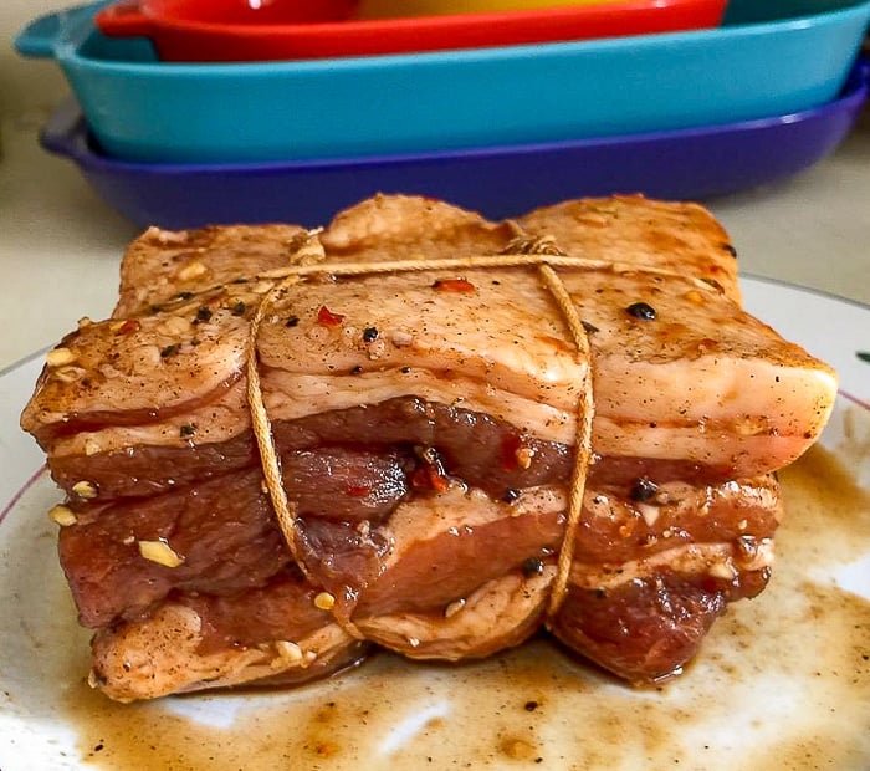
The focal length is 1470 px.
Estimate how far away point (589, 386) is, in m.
0.363
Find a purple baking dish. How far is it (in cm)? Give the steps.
Location: (464, 172)
Edge pixels: (47, 147), (849, 128)
Span in the image = sqrt((849 - 47)^2 + (147 - 128)^2) = 802 px
Actual span: about 31.6 cm
Distance from the camera = focal length * actual span / span in the image = 1470 * 31.6 / 802 = 57.9 cm
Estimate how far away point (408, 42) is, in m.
0.553
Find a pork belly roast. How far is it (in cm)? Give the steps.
Location: (420, 445)
Edge pixels: (54, 476), (830, 402)
Span in the image = sqrt((830 - 54)^2 + (476 - 402)^2) = 780 px
Actual span: about 19.7 cm
Distance from the camera = focal length * actual span / span in the image = 1470 * 19.7 / 780 = 37.1 cm
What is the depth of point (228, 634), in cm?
37.7
